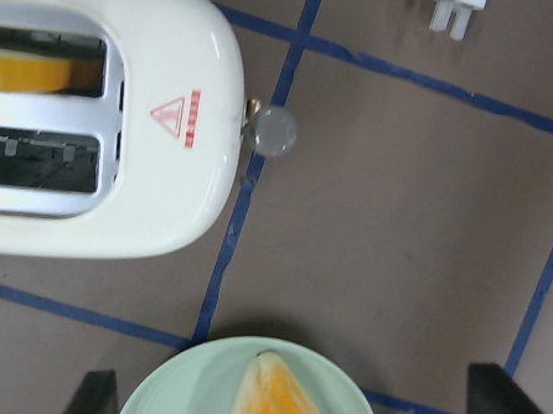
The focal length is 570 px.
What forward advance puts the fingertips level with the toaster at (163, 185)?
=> Roughly 9.0cm.
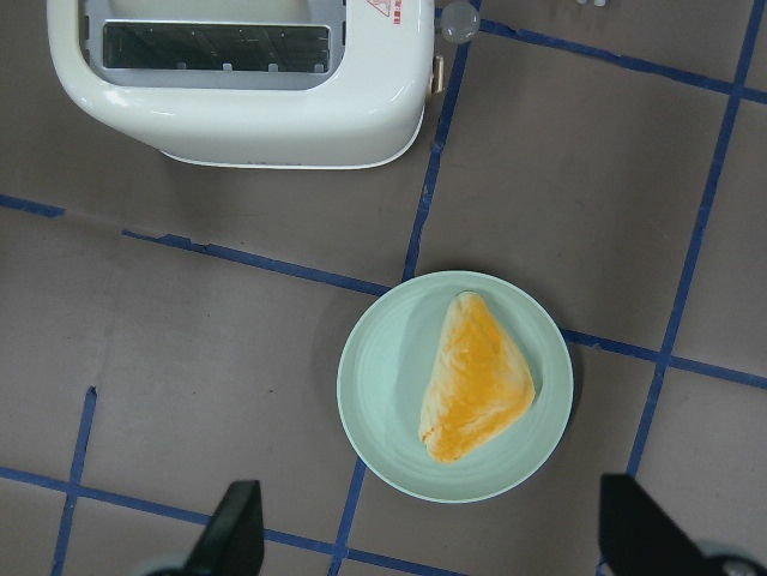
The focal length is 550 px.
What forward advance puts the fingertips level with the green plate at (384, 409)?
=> Roughly 32.1cm.
